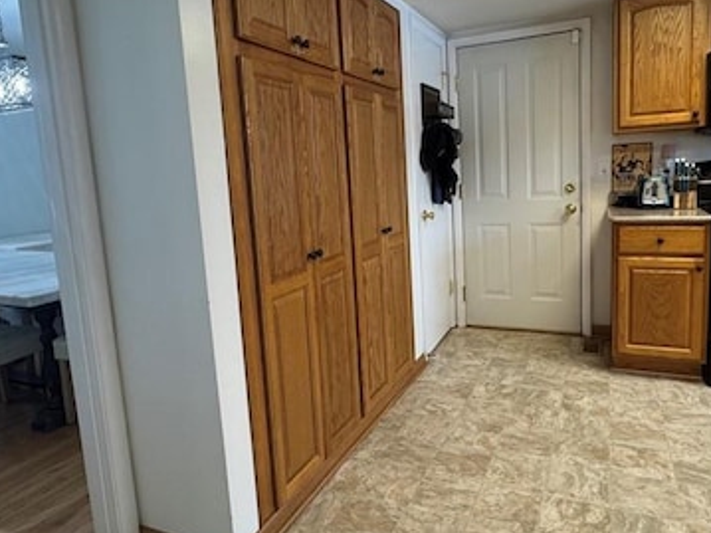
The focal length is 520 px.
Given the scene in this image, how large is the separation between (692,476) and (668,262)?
1.15 m

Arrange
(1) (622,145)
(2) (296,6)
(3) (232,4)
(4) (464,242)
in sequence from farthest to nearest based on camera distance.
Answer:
1. (4) (464,242)
2. (1) (622,145)
3. (2) (296,6)
4. (3) (232,4)

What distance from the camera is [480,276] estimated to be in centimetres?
378

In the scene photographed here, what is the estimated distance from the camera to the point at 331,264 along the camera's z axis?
2.13 m

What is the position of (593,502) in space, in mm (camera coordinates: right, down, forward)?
(870, 846, 1872)

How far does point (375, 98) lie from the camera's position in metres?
2.47

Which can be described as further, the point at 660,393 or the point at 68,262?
the point at 660,393

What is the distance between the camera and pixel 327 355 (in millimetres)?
2134

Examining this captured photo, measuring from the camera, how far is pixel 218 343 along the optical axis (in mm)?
1565

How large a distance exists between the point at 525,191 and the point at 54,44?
286 centimetres

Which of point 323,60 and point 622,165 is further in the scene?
point 622,165

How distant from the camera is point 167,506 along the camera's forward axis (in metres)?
1.77

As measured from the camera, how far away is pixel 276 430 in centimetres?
181

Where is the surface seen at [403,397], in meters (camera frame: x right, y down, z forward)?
(0.27, 0.69, 2.83)

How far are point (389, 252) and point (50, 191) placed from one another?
1.53 m

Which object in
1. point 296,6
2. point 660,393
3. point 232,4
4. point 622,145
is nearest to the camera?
point 232,4

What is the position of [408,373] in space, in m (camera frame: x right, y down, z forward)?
(0.32, 0.59, 2.96)

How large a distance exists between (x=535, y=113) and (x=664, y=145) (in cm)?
82

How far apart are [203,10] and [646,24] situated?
2.46 m

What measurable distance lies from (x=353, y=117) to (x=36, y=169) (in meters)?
3.95

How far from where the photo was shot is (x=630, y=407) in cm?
252

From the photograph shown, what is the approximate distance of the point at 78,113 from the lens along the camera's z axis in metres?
1.58

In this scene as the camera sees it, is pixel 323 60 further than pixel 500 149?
No
